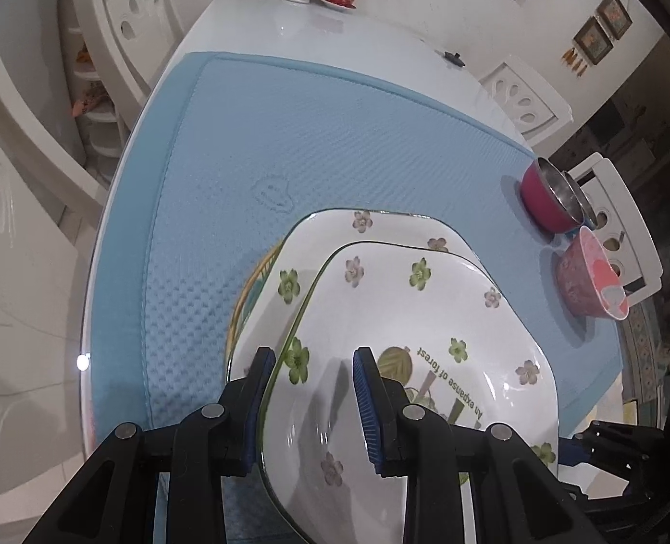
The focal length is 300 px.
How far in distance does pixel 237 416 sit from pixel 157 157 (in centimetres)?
19.6

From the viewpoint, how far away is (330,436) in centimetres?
10.7

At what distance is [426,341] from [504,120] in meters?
0.712

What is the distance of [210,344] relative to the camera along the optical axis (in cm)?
14.3

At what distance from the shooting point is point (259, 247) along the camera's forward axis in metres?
0.180

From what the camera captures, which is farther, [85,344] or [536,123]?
[536,123]

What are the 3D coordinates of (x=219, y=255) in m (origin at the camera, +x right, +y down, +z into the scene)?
(-0.068, -0.010, 0.167)

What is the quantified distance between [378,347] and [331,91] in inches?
11.30

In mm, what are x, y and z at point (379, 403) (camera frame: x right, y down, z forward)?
(13, 38, 80)

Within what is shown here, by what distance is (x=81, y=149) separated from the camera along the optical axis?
2.570 ft

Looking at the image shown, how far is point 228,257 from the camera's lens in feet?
0.553

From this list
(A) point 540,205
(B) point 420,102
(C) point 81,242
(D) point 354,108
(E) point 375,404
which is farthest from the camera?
(C) point 81,242

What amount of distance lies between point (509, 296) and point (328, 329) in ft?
0.725

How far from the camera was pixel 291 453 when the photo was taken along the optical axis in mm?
82

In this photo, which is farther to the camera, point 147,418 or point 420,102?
point 420,102

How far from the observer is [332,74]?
0.319 meters

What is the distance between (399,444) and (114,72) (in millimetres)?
438

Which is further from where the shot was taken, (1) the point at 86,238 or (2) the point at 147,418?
(1) the point at 86,238

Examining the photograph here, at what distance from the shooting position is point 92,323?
120 mm

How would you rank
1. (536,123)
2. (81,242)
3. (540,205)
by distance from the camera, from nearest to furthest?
(540,205) < (536,123) < (81,242)

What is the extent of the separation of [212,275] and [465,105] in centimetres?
58.2

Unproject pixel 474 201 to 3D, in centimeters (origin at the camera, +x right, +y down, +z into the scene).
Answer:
(15.7, -7.9, 29.9)

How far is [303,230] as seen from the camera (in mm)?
142
